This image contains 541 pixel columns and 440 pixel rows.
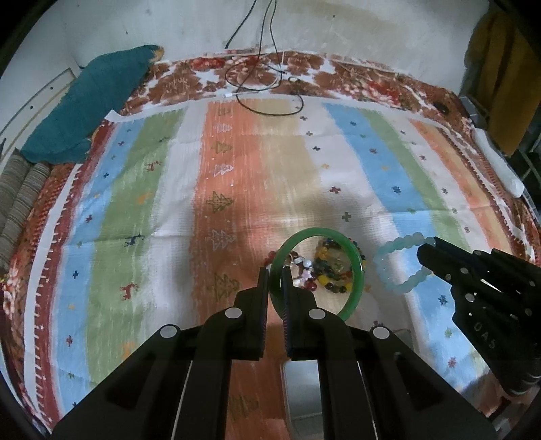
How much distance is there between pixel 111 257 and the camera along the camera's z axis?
0.808 ft

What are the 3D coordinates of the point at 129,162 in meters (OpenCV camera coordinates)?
(-0.310, -0.131, 0.354)

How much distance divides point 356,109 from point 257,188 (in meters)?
0.452

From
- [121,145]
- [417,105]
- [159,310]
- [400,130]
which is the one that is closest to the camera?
[159,310]

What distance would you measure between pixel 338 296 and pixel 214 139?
1.202 ft

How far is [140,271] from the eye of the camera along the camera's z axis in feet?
0.793

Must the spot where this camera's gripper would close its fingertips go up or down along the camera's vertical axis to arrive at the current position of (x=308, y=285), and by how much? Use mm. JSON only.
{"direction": "down", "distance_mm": 45}

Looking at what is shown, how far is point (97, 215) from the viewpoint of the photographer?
0.282m

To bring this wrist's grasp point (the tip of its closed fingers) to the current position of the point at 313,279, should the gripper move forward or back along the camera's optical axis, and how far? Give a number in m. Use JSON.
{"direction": "forward", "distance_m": 0.133}

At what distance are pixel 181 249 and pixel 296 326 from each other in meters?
0.233

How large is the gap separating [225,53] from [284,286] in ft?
2.957

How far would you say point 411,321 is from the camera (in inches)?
9.00

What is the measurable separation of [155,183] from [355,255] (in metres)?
0.342

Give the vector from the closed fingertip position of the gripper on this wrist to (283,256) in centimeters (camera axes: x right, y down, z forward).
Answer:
(0.7, -1.4, 0.3)

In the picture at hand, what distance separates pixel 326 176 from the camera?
359 millimetres

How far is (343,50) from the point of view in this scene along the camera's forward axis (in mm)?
638

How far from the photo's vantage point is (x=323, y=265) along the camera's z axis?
10.84 inches

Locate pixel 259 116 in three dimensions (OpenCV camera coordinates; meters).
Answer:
(-0.036, -0.252, 0.448)

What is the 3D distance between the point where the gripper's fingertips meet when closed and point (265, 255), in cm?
14.6

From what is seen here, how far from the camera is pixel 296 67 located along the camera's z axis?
0.614 m

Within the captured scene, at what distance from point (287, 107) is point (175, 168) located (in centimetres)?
33.0

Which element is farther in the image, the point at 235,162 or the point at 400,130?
the point at 400,130

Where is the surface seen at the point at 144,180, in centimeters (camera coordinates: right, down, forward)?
(-24.1, -7.9, 32.8)

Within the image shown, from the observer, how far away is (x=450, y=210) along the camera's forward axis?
355 millimetres

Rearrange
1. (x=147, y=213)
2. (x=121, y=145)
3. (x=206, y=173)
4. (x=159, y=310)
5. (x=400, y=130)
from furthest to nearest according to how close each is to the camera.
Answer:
(x=400, y=130) > (x=121, y=145) > (x=206, y=173) > (x=147, y=213) > (x=159, y=310)

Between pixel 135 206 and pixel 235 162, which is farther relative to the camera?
pixel 235 162
